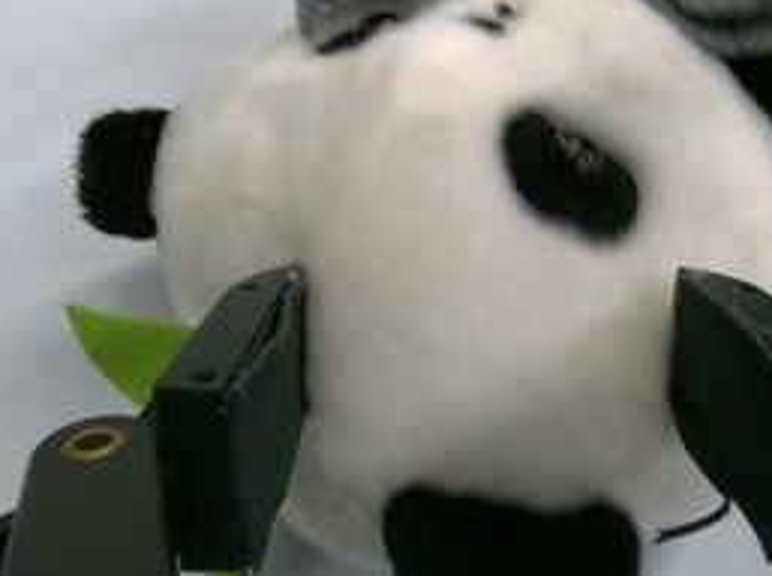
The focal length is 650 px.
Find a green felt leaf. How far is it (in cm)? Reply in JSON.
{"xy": [130, 346], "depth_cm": 15.0}
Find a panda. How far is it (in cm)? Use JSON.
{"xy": [488, 151], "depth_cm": 11.2}
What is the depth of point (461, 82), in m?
0.113
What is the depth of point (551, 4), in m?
0.126
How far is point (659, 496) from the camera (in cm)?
9.9
